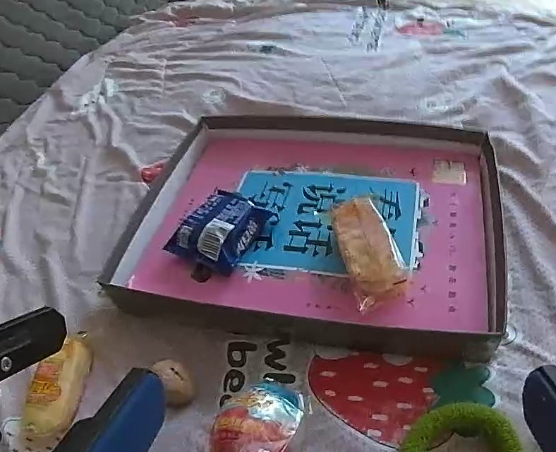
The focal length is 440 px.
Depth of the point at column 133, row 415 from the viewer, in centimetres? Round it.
Approx. 10 centimetres
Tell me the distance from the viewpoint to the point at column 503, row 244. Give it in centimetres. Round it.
Approx. 29 centimetres
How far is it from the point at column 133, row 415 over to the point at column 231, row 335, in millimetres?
Approx. 228 millimetres
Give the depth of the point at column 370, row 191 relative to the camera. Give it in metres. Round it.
Approx. 0.39 metres
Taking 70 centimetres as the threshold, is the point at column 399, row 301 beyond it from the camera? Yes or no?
No
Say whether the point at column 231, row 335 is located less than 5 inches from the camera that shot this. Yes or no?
No
